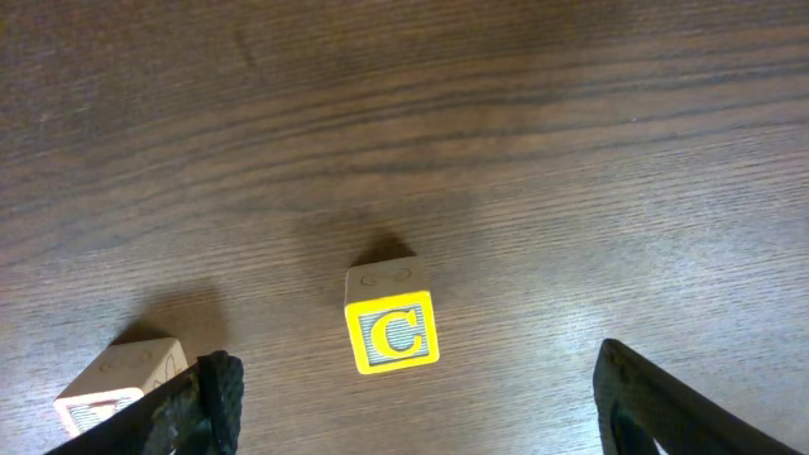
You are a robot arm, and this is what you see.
is the block at column 388, row 301 thinner than 3 inches across
Reply YES or NO.
YES
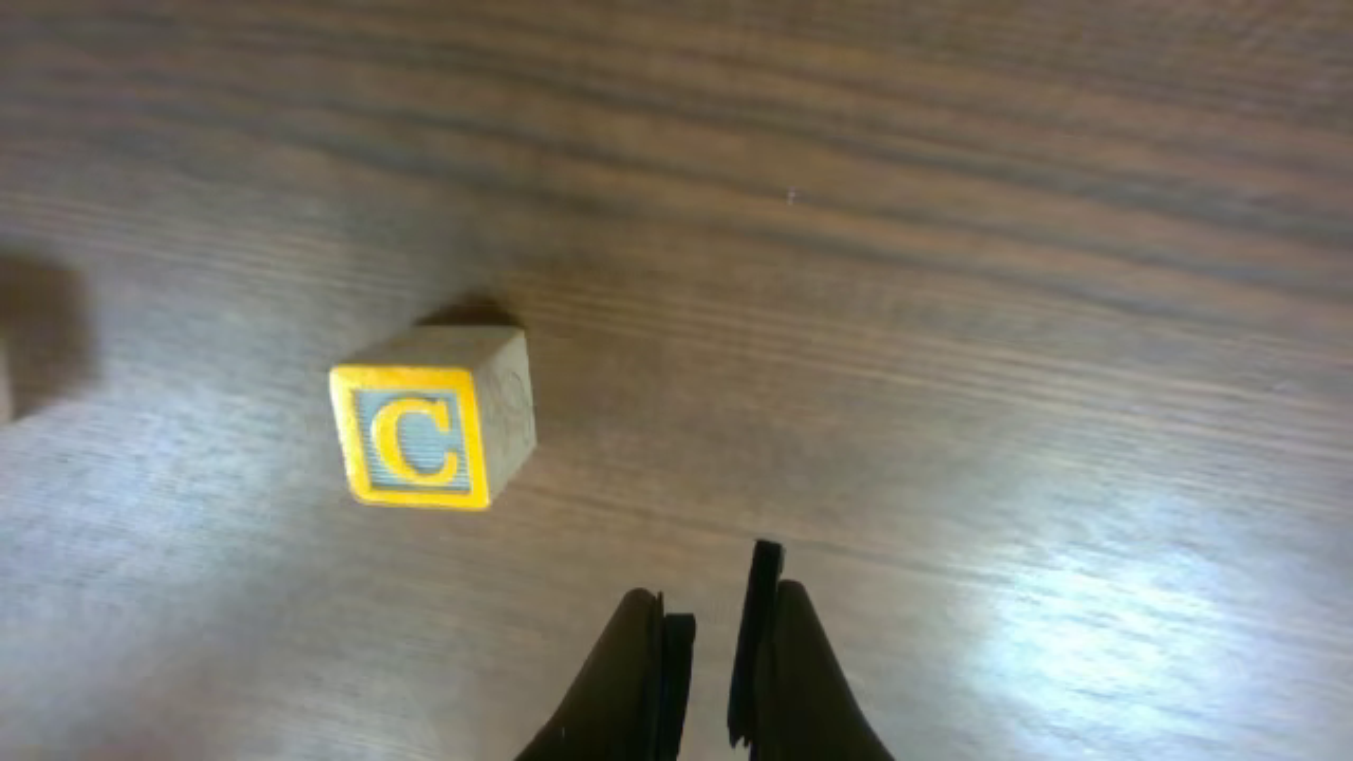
is the yellow-faced wooden cube at column 434, row 411 thinner than 0.67 inches across
Reply YES or NO.
NO
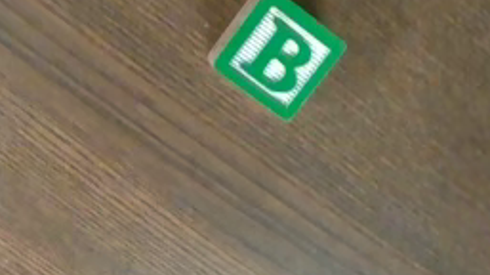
is the green block at column 277, row 50 thinner than 0.7 inches across
Reply YES or NO.
NO
